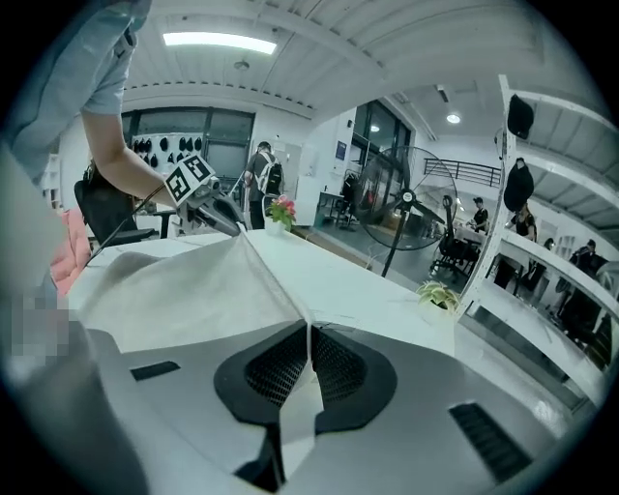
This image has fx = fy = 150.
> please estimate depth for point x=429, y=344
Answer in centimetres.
17.3 centimetres
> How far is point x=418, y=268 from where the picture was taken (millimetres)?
1780 millimetres
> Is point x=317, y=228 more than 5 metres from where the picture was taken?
no
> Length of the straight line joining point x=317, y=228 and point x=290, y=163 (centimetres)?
143.2 centimetres
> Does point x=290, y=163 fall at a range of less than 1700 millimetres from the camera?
no
